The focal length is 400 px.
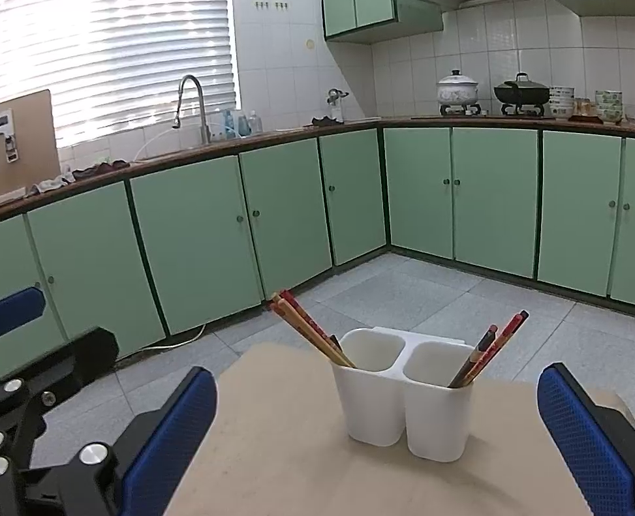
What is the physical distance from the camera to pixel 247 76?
2.155 metres

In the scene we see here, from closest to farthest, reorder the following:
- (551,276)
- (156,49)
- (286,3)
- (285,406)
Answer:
1. (285,406)
2. (551,276)
3. (156,49)
4. (286,3)

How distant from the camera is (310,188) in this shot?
1.933 metres

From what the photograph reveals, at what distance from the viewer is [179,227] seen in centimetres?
157.2

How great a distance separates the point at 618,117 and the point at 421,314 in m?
1.198

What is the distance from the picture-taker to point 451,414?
34.8 cm

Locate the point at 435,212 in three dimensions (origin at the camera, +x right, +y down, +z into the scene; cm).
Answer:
(61.6, -24.1, 202.7)

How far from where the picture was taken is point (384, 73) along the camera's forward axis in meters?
2.659

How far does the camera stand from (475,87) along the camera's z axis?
74.12 inches

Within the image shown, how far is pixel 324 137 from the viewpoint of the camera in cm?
193.5

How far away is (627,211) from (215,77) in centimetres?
213.9

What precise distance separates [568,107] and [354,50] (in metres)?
1.672

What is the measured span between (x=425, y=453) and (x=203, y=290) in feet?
4.717

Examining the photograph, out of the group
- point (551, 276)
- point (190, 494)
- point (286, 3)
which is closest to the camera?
point (190, 494)

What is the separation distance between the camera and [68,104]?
5.242ft

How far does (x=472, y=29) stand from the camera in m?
1.995

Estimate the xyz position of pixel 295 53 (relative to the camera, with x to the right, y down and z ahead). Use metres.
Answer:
(-0.172, -1.286, 2.307)

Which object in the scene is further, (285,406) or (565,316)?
(565,316)

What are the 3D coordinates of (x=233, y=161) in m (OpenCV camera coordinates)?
(-0.359, -0.402, 1.635)

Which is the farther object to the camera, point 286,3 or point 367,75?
point 367,75

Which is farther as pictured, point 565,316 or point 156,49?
point 156,49

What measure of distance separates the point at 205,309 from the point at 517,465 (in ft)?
5.048

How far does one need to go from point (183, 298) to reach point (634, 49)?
242.7cm
